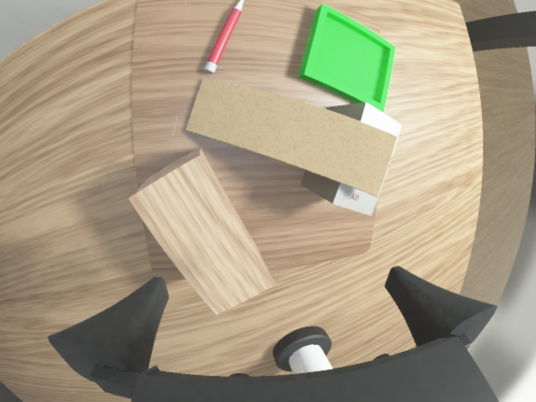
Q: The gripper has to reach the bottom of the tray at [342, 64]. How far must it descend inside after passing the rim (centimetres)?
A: Approx. 0.9 cm.
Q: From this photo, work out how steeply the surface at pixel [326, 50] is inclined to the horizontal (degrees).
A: Approx. 0 deg.
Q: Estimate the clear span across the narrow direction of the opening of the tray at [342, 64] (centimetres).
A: Approx. 7.2 cm.
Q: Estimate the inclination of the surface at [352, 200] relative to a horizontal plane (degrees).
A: Approx. 0 deg.
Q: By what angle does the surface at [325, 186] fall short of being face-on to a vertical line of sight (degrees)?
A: Approx. 90 deg.
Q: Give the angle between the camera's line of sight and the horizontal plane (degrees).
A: Approx. 67 deg.
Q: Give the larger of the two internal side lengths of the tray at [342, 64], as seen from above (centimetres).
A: Approx. 8.6 cm.
